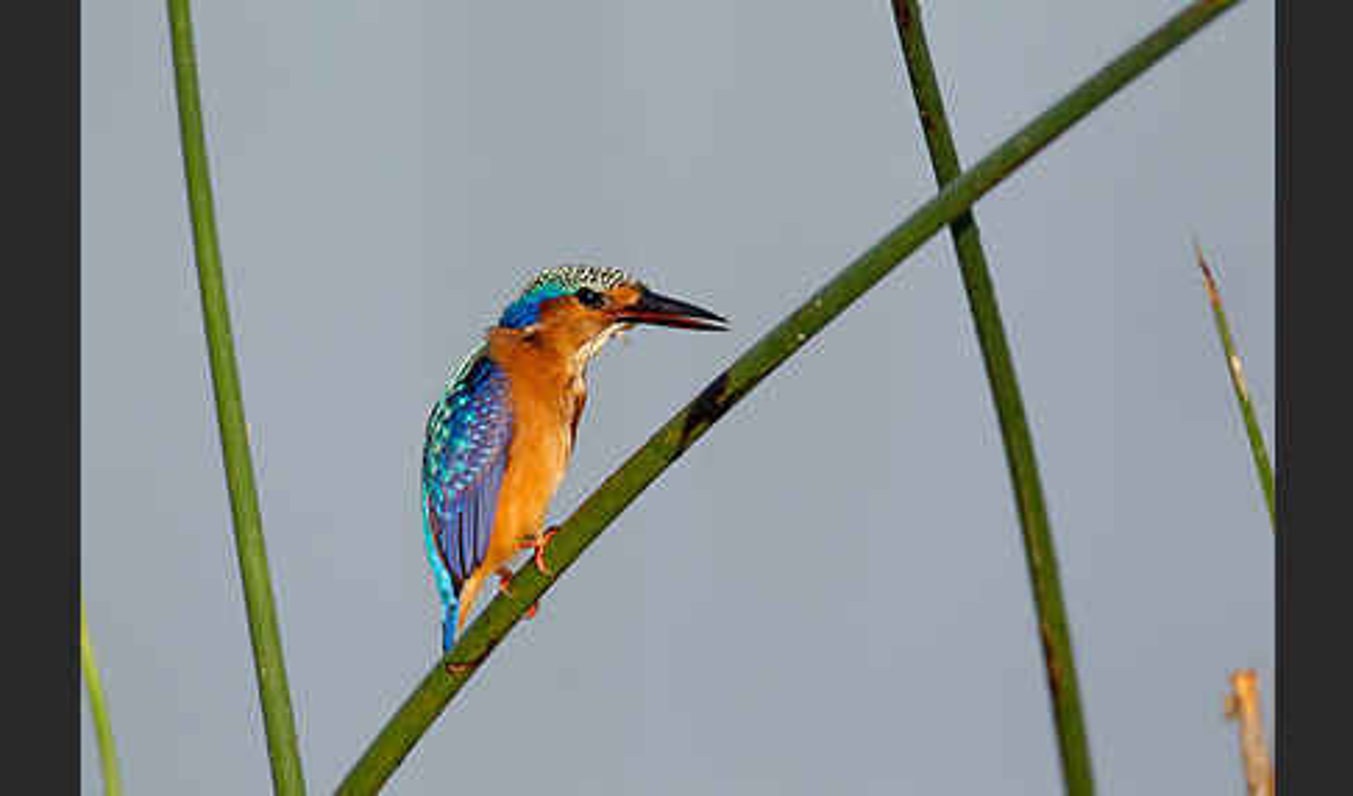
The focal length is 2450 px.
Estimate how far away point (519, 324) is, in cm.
57.1
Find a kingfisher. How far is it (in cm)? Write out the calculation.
Location: (521, 424)
Opposite edges: (444, 649), (608, 268)
Apparent span = √((608 - 444)² + (649 - 268)²) = 415 px
Actual span ≈ 9.4 cm
Depth = focal length · actual span / apparent span = 2450 · 9.4 / 415 = 55.5 cm
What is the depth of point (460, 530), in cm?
54.6
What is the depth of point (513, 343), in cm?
56.8
